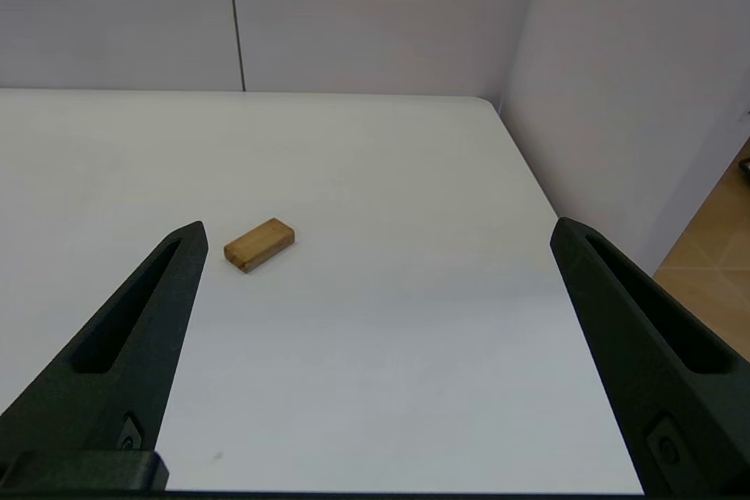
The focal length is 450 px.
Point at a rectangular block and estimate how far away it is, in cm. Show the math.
Pixel: (259, 245)
Edge pixels: (231, 263), (288, 225)
Size in pixels = sqrt((288 - 231)^2 + (263 - 225)^2) = 69 px
Real size ≈ 6.3 cm
Distance from the camera = focal length * real size / size in pixels = 450 * 6.3 / 69 = 41.1 cm
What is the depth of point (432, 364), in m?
0.316
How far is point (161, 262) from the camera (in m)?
0.104
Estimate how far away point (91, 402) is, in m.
0.069
